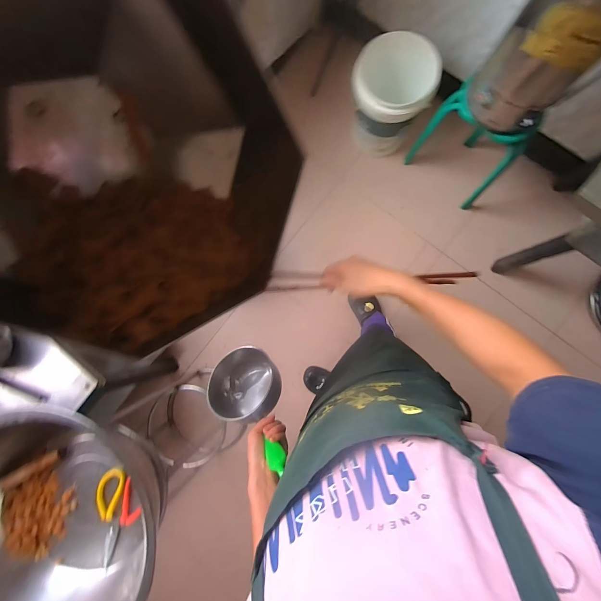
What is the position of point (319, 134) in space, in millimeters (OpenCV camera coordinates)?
(86, -769, 1351)

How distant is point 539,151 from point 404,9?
80.2cm

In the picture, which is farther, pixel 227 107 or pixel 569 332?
pixel 569 332

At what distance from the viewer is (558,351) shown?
1.256 meters

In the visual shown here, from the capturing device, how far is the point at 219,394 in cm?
73.9

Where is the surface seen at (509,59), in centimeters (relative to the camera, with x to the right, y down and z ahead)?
(55.6, -64.0, 77.5)

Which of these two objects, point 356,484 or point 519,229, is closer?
point 356,484

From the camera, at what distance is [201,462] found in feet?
3.665

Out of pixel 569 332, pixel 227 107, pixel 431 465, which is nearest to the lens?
pixel 431 465

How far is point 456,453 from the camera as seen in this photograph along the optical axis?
0.240m

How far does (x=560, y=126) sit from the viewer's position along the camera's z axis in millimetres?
1121

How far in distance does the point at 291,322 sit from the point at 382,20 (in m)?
1.368

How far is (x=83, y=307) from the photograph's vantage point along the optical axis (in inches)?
18.92

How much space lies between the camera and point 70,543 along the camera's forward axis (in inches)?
25.10

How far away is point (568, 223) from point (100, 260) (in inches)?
62.27

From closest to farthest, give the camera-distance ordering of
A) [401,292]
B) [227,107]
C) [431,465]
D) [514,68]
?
[431,465] < [401,292] < [227,107] < [514,68]

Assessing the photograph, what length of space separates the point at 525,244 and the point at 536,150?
39.9 cm

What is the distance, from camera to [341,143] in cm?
135.3

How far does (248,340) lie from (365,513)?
3.836 feet

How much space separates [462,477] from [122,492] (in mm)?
727

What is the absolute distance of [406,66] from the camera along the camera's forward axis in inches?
40.11

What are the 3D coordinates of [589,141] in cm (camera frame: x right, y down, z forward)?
(106.3, -58.5, 107.4)

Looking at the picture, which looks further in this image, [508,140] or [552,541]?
[508,140]
